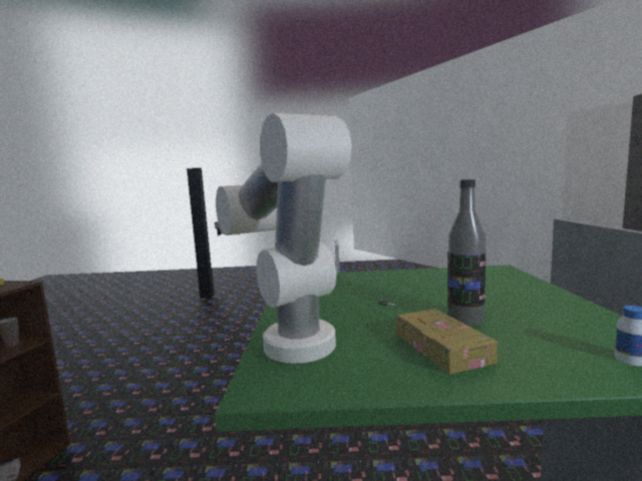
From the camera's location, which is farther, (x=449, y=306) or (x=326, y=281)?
(x=449, y=306)

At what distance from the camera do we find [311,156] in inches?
21.79

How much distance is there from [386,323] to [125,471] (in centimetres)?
150.3

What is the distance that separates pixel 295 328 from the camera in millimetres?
661

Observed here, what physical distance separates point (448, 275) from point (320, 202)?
35.5cm

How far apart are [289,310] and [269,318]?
0.762ft

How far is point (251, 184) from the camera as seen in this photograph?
0.680 m

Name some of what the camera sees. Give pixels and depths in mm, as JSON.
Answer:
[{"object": "bottle", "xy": [466, 261], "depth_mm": 754}, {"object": "box", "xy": [446, 341], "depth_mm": 616}]

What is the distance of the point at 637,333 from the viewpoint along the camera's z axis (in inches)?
22.78

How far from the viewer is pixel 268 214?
29.29 inches

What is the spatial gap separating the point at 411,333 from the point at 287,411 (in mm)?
285

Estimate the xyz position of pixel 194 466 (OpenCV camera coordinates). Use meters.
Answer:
(-0.550, 0.981, 1.606)

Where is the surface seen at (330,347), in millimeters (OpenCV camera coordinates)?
(17, 193, 671)

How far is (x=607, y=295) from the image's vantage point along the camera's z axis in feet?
3.347

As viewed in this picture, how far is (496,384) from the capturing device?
554 millimetres

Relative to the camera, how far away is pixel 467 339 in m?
0.619

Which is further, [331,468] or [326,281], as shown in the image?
[331,468]

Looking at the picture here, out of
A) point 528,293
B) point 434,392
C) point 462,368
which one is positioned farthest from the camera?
point 528,293
